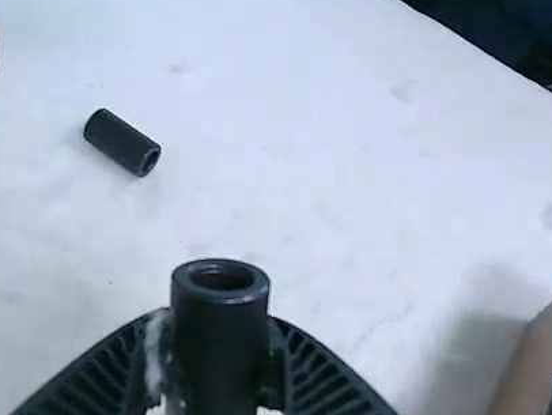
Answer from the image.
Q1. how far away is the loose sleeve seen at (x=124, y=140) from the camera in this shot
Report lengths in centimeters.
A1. 28.1

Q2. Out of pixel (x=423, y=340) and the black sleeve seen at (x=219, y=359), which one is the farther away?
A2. pixel (x=423, y=340)

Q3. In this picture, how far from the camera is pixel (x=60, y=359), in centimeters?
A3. 21.9

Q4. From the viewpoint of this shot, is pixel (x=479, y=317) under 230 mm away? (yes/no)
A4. no

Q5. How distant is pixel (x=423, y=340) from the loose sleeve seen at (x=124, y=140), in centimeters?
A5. 16.3

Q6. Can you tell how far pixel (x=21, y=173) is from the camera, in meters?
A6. 0.268

